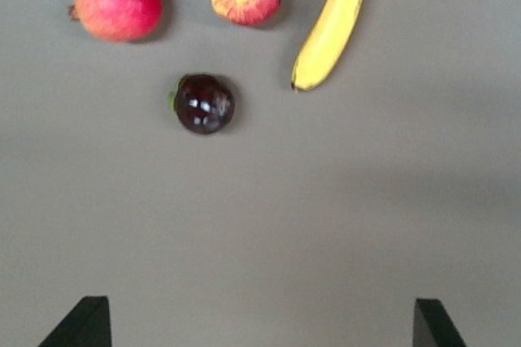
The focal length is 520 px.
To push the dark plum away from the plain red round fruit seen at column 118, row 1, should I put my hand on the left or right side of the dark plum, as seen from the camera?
Left
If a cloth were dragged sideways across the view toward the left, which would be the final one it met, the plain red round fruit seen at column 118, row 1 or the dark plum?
The plain red round fruit
